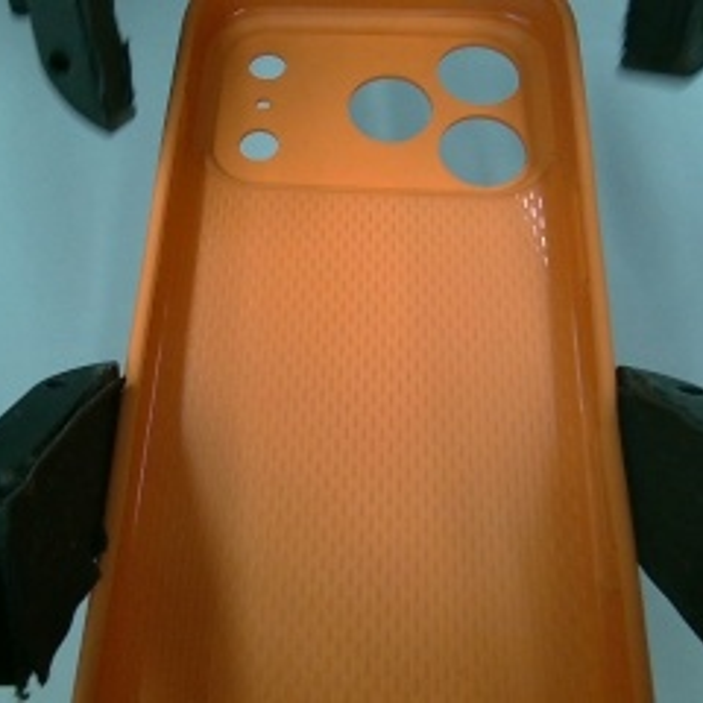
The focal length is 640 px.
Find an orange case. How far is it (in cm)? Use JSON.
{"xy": [373, 552], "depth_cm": 8.5}
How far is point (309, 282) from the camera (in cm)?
9.8
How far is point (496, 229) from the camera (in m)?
0.10
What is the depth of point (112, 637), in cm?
8.0
